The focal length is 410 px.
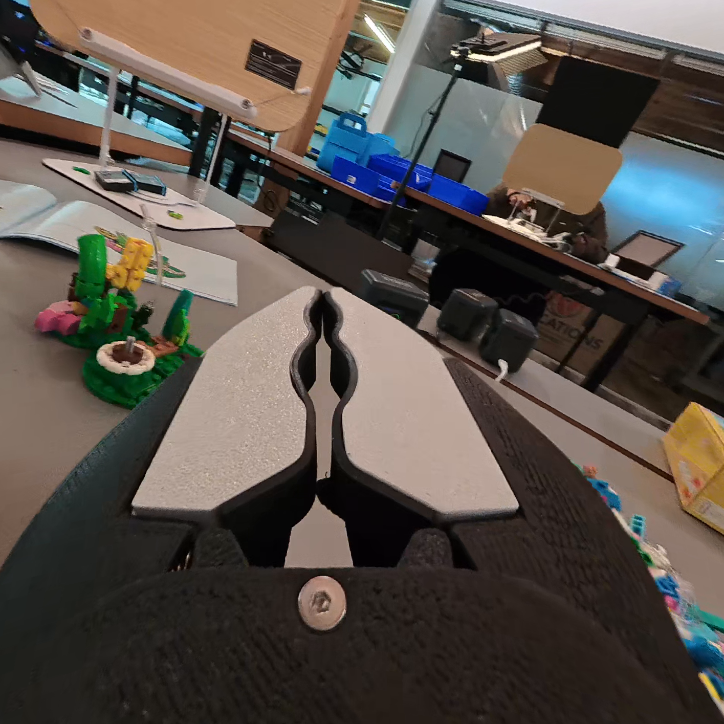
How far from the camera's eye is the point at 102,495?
65mm

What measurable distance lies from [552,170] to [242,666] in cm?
175.7

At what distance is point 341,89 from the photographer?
182.23 inches

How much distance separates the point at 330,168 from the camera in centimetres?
214.1

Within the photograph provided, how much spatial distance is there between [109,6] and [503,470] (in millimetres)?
641

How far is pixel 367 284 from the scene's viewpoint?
1.389 feet

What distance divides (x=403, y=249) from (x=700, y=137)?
2.665m

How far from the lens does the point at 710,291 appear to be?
10.779 ft

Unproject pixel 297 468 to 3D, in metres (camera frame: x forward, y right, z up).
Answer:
(0.072, -0.012, -0.018)

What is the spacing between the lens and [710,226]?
3.165m

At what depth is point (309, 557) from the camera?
190mm

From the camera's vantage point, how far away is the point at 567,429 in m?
0.459

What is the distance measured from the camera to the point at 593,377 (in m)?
1.918

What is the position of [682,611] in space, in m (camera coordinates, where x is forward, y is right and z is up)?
(0.260, 0.173, -0.134)

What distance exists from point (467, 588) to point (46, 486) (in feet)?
0.567

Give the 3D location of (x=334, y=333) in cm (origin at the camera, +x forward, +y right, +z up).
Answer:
(10.5, -0.7, 0.8)

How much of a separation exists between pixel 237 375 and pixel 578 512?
0.066m
